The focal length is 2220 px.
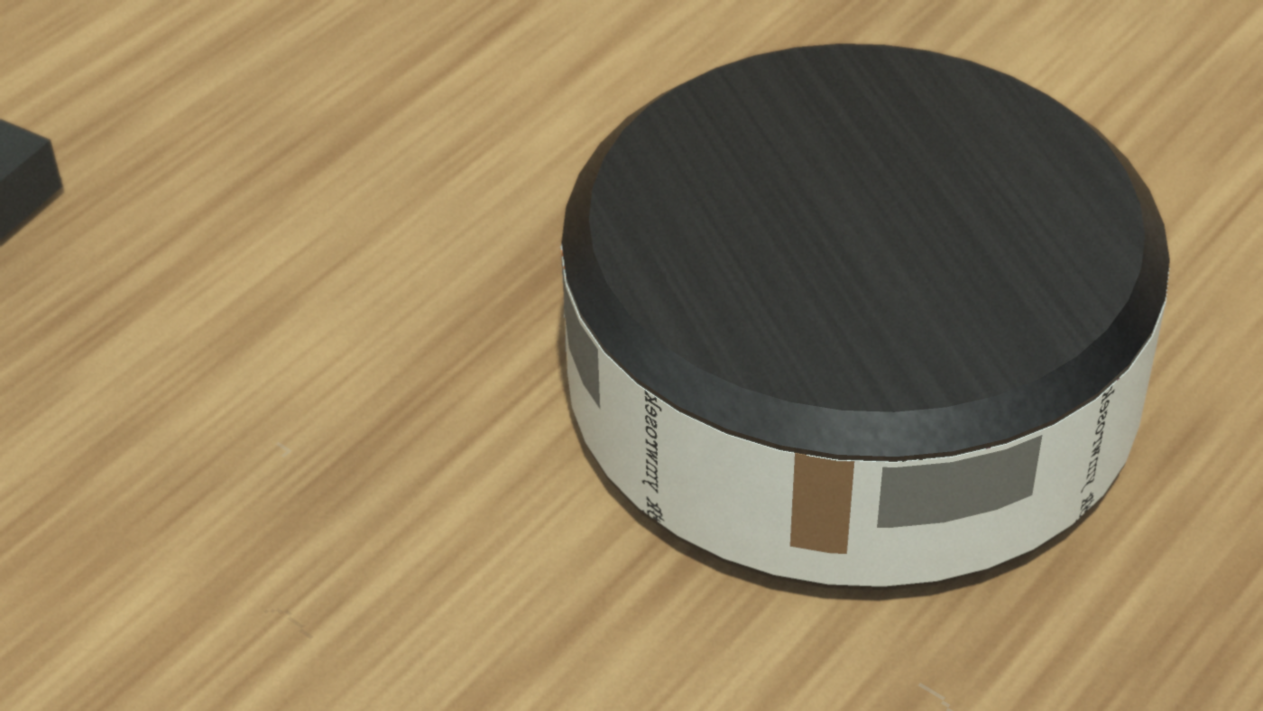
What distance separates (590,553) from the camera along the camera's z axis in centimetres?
31.3

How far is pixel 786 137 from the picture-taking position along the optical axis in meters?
0.32

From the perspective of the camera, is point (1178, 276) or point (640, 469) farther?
point (1178, 276)

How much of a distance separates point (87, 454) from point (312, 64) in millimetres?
96

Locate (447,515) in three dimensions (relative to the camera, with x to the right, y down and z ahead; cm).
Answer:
(-2.6, 2.3, 31.8)

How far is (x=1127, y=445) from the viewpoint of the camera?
313mm

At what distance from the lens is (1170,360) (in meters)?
0.34

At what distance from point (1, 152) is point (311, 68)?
60mm

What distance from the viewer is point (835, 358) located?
29.0cm

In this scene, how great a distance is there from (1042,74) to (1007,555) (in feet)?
0.38

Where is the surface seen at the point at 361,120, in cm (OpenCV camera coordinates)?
(-4.6, -4.0, 38.1)

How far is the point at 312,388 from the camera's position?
0.34m

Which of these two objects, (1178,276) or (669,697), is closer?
(669,697)

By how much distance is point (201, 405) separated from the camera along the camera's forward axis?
13.15 inches

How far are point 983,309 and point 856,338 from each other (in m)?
0.02

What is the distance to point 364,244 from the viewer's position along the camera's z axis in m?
0.36

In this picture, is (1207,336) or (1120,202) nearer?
(1120,202)
